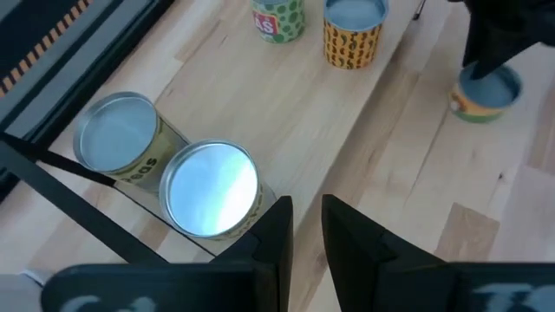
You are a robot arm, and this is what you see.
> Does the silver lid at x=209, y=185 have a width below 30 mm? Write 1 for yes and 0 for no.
0
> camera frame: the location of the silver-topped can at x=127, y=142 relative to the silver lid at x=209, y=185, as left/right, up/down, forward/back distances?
left: 66 mm, then up: 30 mm, then forward: 19 mm
